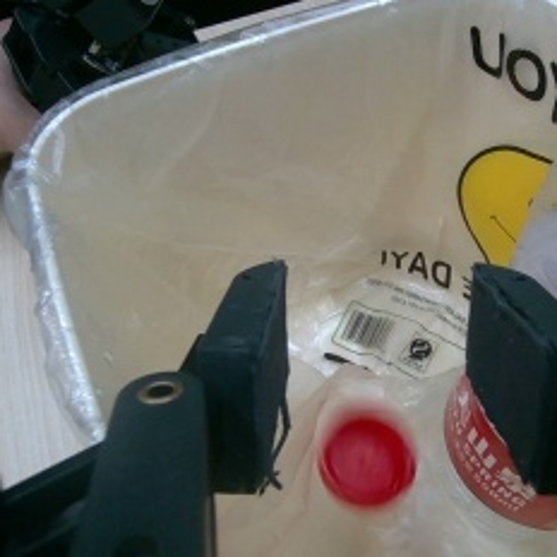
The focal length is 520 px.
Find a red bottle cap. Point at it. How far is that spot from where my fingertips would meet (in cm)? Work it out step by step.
Where the fingertips would meet: at (374, 298), depth ≈ 11.2 cm
Red bottle cap: at (366, 454), depth ≈ 21.0 cm
Ahead = object depth - fingertip depth = 21.0 - 11.2 = 9.8 cm
Right of the fingertips ≈ 0.5 cm
Down from the fingertips ≈ 6.9 cm
Total distance = √(ahead² + right² + down²) = √(9.8² + 0.5² + 6.9²) = 12.0 cm
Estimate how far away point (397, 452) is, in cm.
21.1
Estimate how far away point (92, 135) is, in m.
0.134
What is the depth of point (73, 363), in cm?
8.9
